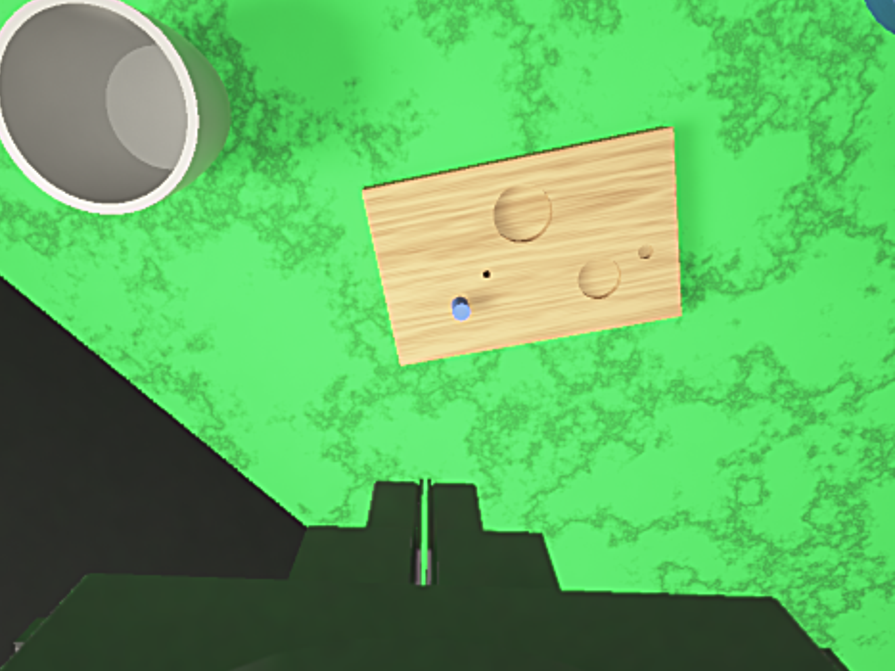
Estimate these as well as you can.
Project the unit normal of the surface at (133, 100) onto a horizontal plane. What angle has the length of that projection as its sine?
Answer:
0 degrees.
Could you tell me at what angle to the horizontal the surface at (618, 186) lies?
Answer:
0 degrees.
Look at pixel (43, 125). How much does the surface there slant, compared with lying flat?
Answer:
86 degrees.
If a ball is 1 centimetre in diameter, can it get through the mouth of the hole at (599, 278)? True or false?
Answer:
True.
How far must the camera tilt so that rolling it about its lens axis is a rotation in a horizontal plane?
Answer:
21 degrees.
